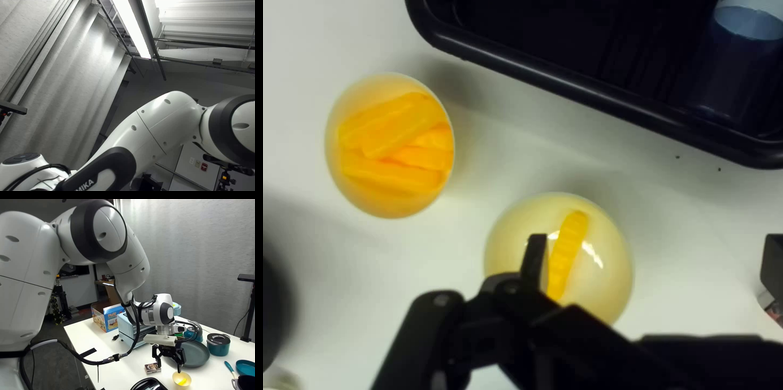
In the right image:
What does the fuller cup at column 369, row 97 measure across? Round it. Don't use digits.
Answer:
Eight centimetres.
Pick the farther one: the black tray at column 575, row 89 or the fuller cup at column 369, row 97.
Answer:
The fuller cup.
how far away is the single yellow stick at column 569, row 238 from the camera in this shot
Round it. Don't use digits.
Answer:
Twenty-two centimetres.
